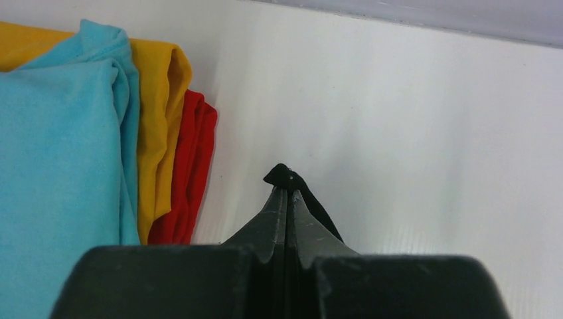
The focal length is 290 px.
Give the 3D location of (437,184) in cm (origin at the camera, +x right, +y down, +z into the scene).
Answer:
(12.5, 2.1, 23.6)

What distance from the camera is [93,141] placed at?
6.29 inches

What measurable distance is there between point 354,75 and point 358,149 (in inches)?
2.57

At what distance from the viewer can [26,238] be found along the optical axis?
159 millimetres

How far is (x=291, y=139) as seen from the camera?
0.810 feet

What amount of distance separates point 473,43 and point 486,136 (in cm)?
8.3

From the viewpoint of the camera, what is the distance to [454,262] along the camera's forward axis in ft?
0.11

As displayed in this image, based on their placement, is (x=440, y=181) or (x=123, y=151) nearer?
(x=123, y=151)

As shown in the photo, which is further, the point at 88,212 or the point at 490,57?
the point at 490,57

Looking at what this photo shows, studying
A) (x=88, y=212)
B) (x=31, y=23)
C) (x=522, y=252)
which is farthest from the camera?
(x=31, y=23)

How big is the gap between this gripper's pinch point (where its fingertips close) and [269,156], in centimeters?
10.0

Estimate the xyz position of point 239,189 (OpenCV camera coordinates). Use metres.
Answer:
(-0.040, 0.025, 0.244)

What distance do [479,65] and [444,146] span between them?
7.9 centimetres

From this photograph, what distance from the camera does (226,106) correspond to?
0.831 feet

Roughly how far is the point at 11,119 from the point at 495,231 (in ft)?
1.12

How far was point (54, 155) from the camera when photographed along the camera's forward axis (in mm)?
160

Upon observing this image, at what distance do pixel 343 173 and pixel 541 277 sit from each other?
174 mm

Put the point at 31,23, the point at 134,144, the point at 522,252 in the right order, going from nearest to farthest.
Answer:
the point at 134,144 < the point at 522,252 < the point at 31,23

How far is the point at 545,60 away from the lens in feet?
0.80

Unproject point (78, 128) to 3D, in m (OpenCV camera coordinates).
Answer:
(-0.117, -0.017, 0.160)

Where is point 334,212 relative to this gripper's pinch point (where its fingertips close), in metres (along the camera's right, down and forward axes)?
(0.040, 0.024, 0.088)

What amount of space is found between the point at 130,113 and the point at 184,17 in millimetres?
133

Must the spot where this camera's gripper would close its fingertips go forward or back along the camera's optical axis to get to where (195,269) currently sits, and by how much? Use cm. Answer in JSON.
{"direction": "back", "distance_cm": 11.7}

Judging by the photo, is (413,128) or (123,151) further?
(413,128)

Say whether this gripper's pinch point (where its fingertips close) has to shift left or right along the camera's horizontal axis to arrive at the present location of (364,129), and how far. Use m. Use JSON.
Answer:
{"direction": "right", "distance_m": 0.066}

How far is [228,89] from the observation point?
0.26m

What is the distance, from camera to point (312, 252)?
0.234 ft
